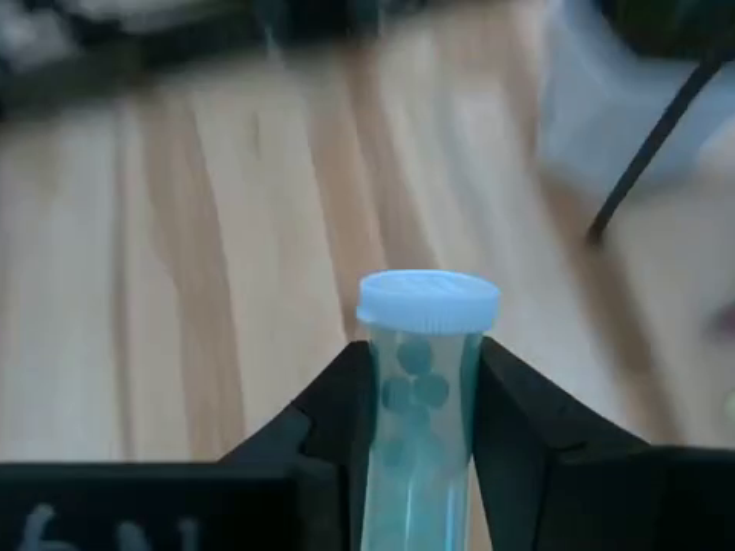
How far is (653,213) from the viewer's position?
33.0cm

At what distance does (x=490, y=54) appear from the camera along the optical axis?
0.44 metres

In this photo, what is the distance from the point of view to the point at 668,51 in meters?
0.28

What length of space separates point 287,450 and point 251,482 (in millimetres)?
26

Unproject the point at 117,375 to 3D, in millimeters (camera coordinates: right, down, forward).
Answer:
(-201, 80, 393)

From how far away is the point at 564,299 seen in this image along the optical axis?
1.198 ft

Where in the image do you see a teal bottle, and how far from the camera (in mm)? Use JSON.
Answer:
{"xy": [421, 389], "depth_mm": 98}

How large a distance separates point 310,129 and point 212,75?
0.12 m

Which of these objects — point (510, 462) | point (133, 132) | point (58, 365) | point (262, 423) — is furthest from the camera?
point (133, 132)

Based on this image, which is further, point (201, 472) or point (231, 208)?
point (231, 208)

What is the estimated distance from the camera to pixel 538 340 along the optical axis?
0.36 m

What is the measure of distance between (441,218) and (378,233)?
52mm

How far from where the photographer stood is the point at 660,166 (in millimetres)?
351

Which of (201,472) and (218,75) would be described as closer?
(201,472)

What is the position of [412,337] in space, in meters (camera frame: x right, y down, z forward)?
(0.009, 0.012, 0.097)

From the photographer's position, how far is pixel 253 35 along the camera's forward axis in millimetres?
480

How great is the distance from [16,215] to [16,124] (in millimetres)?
106

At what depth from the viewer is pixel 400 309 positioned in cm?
9.6
